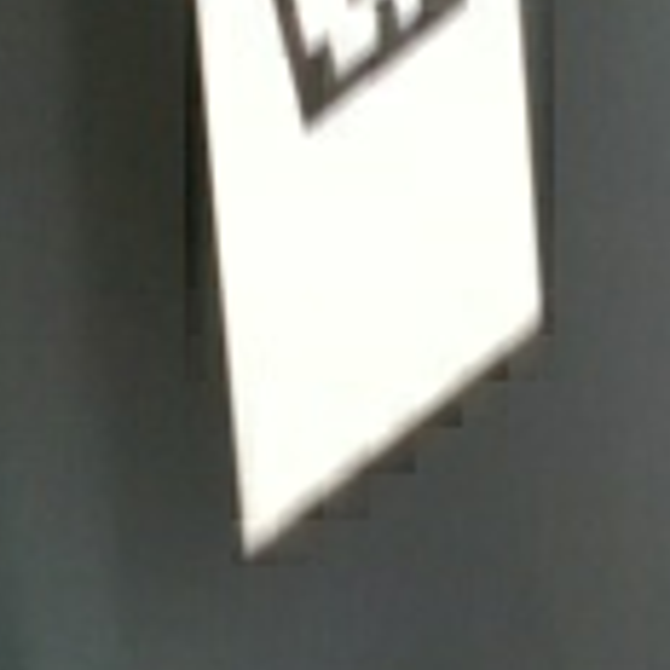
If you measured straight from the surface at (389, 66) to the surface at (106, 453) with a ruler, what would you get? 6.1 centimeters.
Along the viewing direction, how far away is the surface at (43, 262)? 13.5 centimeters.
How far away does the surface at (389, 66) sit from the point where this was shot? 9.6 centimeters.
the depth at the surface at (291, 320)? 9.6 centimeters.
